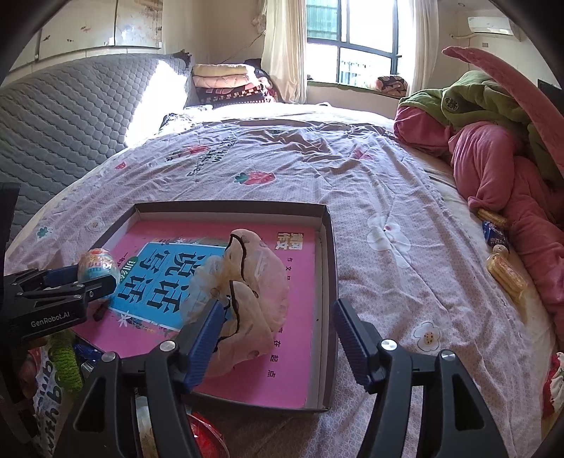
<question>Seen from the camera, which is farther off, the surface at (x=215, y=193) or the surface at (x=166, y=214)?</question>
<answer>the surface at (x=215, y=193)</answer>
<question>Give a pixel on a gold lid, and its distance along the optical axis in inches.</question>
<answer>not in this picture</answer>
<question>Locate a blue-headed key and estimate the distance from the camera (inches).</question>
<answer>no blue-headed key visible</answer>
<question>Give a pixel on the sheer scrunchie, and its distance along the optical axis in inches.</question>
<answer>(x=246, y=299), 5.2 inches</answer>
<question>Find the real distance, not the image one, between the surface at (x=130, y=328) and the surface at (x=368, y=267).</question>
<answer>10.0 inches</answer>
